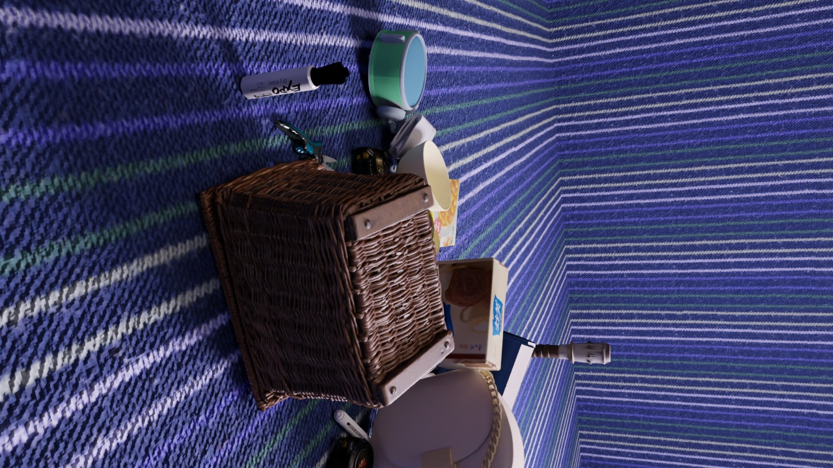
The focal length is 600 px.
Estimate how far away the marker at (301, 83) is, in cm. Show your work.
Edges: (240, 89), (349, 72)
Physical size parallel to the image plane ≈ 11.8 cm
Apparent size = √((349 - 240)² + (89 - 72)²) = 110 px
Depth = focal length × physical size / apparent size = 600 × 11.8 / 110 = 64.4 cm
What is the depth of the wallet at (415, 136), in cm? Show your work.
Edges: (391, 154), (428, 121)
Physical size parallel to the image plane ≈ 8.5 cm
Apparent size = √((428 - 391)² + (154 - 121)²) = 50 px
Depth = focal length × physical size / apparent size = 600 × 8.5 / 50 = 102.0 cm
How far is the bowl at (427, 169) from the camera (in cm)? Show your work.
Edges: (403, 155), (450, 207)
Physical size parallel to the image plane ≈ 11.6 cm
Apparent size = √((450 - 403)² + (207 - 155)²) = 70 px
Depth = focal length × physical size / apparent size = 600 × 11.6 / 70 = 99.4 cm
